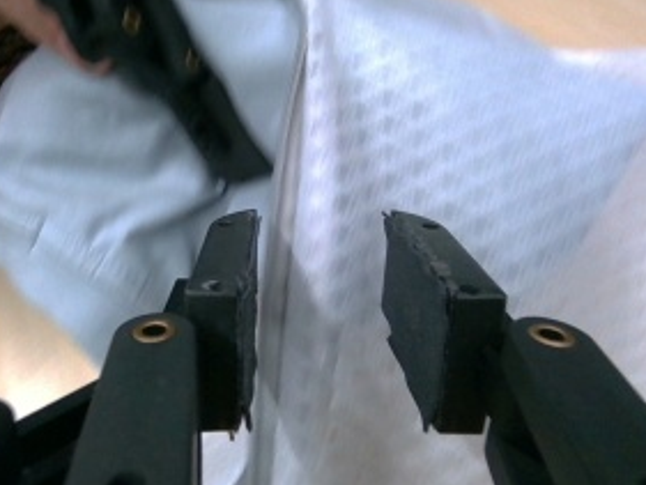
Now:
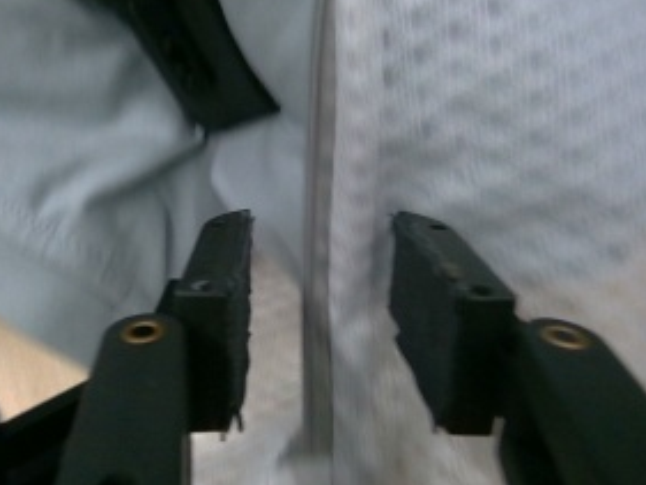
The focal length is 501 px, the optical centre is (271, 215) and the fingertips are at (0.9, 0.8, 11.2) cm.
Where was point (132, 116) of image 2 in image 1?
[167, 173]
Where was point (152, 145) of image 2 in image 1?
[182, 195]
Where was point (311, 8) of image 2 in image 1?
[287, 95]
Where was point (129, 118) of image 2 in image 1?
[165, 174]
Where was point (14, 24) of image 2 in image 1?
[83, 107]
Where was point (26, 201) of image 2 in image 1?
[83, 234]
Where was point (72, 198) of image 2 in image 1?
[117, 232]
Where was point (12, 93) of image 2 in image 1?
[79, 155]
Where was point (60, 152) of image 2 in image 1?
[111, 198]
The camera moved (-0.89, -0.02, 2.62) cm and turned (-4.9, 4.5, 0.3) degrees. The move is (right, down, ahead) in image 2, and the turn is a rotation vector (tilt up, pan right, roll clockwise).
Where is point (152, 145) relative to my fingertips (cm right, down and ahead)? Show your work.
Match in image 1: (182, 195)
Lens distortion: small, but there's too little parallax to triangulate reliably
Depth by eye ≈ 13.1 cm
Right of the camera = (x − centre x) × depth / focal length = (152 − 271) × 13.1 / 501 = -3.1 cm
Down from the camera = (y − centre y) × depth / focal length = (145 − 215) × 13.1 / 501 = -1.8 cm
From the fingertips = (right, down, depth) − fingertips = (-3.1, -1.8, 13.1) − (0.9, 0.8, 11.2) = (-4.0, -2.6, 1.9) cm
Between the fingers? no
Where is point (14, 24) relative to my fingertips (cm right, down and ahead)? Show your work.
Match in image 1: (83, 107)
Lens distortion: small
Without the rotation = (83, 107) rotated by (4.9, -4.5, -0.3) degrees = (31, 58)
Disparity in y = 58 − 24 = 34 px
Pixels from centre = 58 − 215 = -157 px
Depth = (focal length × move down − pixels from centre × move ahead) / disparity = (501 × (-0.02) − (-157) × 2.62) / 34 = (-10.02 − (-411.34)) / 34 = 401.32 / 34 = 11.8 cm
Right of the camera = (x − centre x) × depth / focal length = (14 − 271) × 11.8 / 501 = -6.1 cm
Down from the camera = (y − centre y) × depth / focal length = (24 − 215) × 11.8 / 501 = -4.5 cm
From the fingertips = (right, down, depth) − fingertips = (-6.1, -4.5, 11.8) − (0.9, 0.8, 11.2) = (-7.0, -5.3, 0.6) cm
Between the fingers? no
